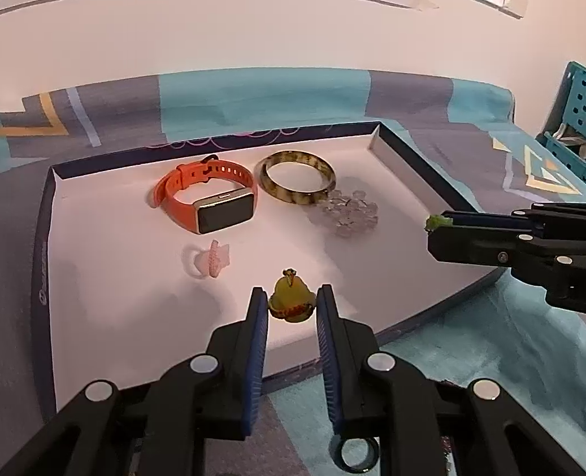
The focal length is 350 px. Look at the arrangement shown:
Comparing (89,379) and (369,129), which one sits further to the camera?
(369,129)

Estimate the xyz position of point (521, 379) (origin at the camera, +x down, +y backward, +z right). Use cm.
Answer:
(9.8, -18.1, 15.2)

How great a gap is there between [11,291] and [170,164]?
0.502 ft

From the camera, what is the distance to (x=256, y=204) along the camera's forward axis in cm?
25.6

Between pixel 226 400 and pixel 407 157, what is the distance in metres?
0.28

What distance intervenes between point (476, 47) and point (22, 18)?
618 millimetres

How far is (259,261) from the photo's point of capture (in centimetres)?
22.0

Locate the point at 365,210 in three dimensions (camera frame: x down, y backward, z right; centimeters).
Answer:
(-2.0, -25.6, 5.4)

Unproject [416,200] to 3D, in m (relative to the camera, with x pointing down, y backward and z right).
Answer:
(-0.032, -0.295, 0.110)

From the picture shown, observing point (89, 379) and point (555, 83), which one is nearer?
point (89, 379)

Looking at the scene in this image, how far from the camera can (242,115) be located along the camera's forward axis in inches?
13.86

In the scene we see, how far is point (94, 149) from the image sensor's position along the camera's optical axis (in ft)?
0.98

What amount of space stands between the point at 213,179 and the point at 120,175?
0.245 feet

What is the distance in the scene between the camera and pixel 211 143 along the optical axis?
0.26 meters

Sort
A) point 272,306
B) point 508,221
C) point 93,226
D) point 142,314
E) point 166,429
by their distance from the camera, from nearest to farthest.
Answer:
point 166,429 → point 272,306 → point 508,221 → point 142,314 → point 93,226

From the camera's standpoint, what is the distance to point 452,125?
16.76 inches

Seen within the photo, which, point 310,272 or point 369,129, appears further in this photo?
point 369,129

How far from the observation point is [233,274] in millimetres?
210

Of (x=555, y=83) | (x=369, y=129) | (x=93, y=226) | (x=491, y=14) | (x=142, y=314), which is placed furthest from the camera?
(x=555, y=83)

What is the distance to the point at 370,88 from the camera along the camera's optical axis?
404mm

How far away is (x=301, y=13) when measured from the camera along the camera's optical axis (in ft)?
1.04

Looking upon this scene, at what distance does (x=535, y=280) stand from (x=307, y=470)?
133 millimetres

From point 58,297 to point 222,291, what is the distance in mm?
103
